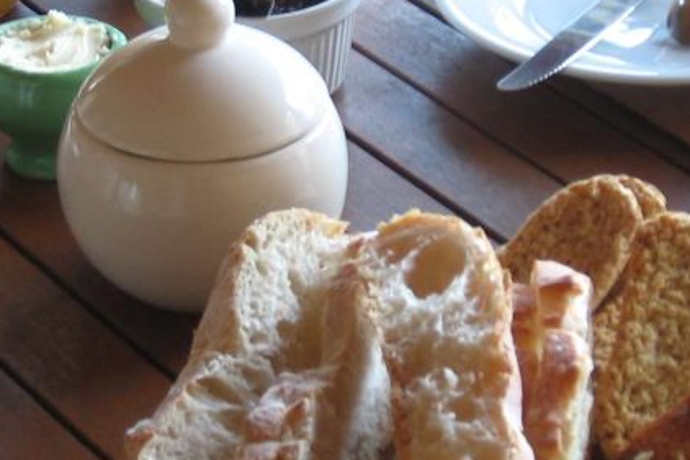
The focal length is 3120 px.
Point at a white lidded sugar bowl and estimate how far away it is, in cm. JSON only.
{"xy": [195, 148], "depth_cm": 116.1}
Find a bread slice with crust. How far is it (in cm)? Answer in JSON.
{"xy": [210, 426], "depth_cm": 106.5}
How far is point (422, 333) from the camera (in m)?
1.053
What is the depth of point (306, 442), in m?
1.026
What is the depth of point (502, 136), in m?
1.294
